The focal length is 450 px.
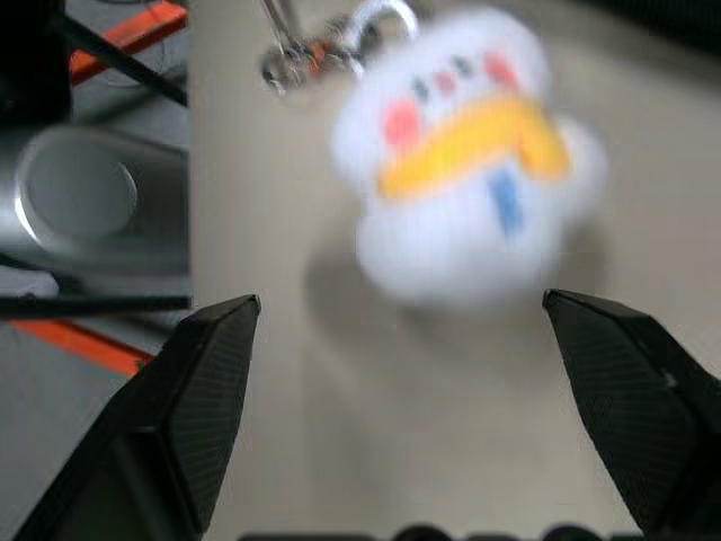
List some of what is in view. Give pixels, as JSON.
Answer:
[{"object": "charm", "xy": [469, 148]}]

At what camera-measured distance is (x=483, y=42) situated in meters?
0.107

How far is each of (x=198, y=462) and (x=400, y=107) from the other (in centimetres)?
8.6

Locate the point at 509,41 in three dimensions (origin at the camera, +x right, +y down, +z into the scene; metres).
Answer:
(0.038, -0.057, 0.108)

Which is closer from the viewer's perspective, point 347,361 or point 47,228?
point 347,361

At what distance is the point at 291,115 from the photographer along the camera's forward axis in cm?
13.6

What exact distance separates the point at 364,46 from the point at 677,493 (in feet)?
0.409

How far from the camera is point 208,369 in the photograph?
74 mm

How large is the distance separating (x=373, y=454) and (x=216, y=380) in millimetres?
73

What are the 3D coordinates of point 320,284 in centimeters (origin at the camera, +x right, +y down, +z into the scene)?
(-1.0, 0.4, 13.5)

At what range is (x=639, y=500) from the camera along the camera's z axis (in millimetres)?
73

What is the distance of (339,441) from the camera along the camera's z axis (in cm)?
13.5

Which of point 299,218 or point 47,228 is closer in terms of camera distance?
point 299,218

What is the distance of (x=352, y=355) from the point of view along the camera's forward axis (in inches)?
5.27

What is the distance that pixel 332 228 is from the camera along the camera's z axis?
0.133 meters

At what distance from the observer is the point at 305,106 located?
0.442ft

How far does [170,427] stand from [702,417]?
2.88 inches
